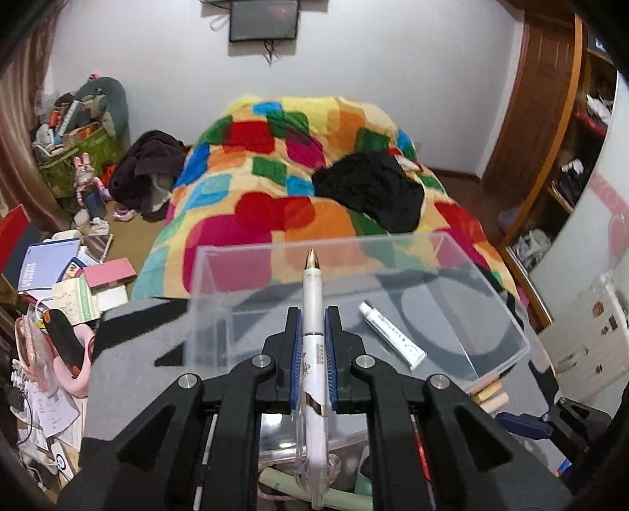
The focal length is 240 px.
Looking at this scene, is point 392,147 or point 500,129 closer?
point 392,147

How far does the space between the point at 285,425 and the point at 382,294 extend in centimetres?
17.5

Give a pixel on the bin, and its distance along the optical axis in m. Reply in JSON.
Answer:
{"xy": [491, 291], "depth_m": 0.181}

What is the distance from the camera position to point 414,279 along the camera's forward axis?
280mm

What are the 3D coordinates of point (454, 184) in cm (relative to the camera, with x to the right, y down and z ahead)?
(129.3, -64.0, 191.4)

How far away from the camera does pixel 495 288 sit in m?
0.27

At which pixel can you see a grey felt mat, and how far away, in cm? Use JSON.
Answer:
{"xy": [130, 354], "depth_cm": 16.9}

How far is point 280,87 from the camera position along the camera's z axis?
4.163 ft

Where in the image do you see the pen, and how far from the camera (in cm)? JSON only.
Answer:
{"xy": [313, 315], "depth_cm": 11.2}

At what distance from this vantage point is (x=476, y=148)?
1.80 metres

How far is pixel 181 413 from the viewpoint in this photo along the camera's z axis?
4.9 centimetres

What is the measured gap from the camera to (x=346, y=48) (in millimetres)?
1112

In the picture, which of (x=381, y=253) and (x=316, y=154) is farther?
(x=316, y=154)

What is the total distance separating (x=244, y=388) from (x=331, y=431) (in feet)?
0.45

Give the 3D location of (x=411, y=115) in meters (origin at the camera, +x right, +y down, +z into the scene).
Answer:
(0.748, -1.071, 1.539)

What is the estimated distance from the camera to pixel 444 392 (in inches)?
2.29

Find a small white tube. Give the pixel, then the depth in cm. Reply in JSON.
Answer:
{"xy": [391, 338], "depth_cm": 20.8}

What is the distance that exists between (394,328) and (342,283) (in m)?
0.07

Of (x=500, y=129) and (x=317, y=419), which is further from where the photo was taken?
(x=500, y=129)

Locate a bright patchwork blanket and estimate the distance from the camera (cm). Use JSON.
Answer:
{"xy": [275, 177], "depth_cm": 60.6}

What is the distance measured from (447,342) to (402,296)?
7.7 centimetres

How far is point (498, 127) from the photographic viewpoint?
154.3cm
